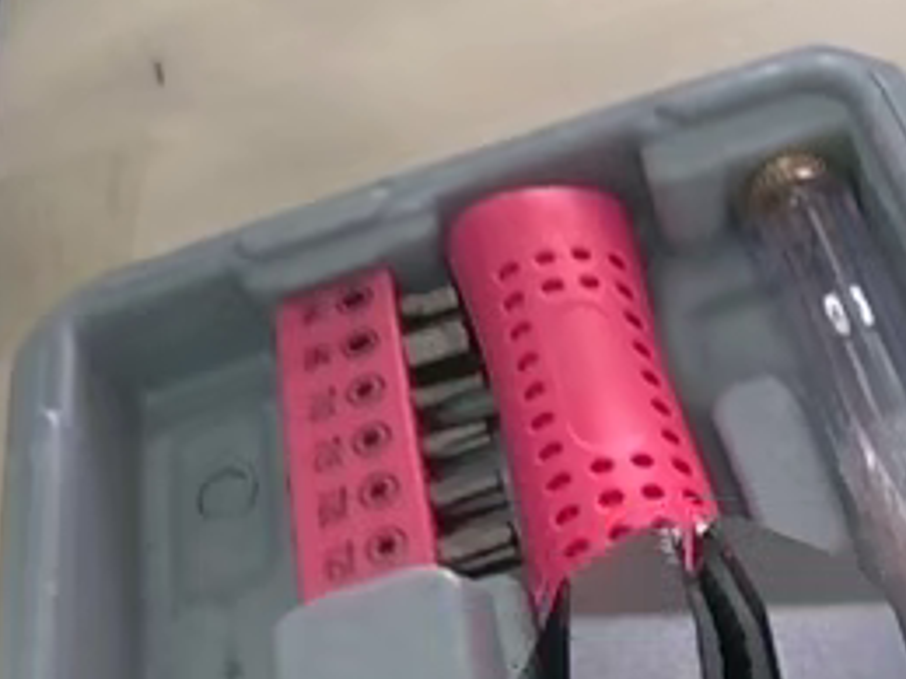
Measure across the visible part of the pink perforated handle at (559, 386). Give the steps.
Actual size ≈ 1.9 cm
Opposite edges: (497, 405), (662, 357)
Apparent size = √((662 - 497)² + (405 - 357)²) = 172 px
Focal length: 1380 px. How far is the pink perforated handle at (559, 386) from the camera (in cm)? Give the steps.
Distance from the camera = focal length · actual size / apparent size = 1380 · 1.9 / 172 = 15.2 cm
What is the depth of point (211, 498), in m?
0.173
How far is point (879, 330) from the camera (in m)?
0.154
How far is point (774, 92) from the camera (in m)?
0.173
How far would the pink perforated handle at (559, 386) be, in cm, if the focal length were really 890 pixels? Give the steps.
Distance from the camera = focal length · actual size / apparent size = 890 · 1.9 / 172 = 9.8 cm
